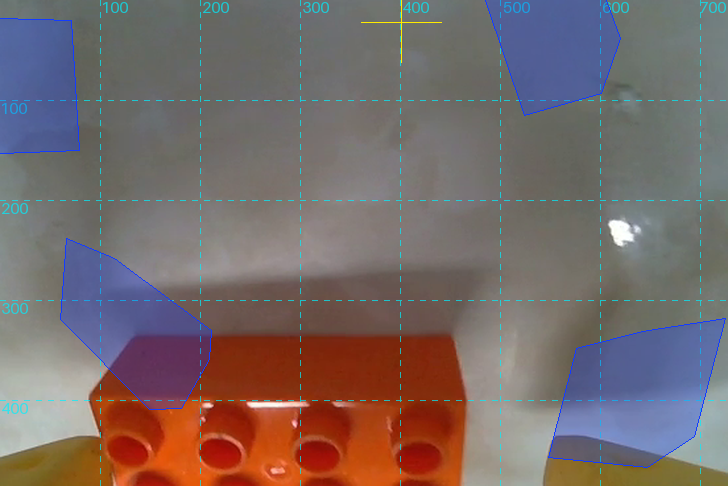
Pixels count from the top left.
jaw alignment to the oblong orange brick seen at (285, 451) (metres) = 0.007 to the left / 0.005 up
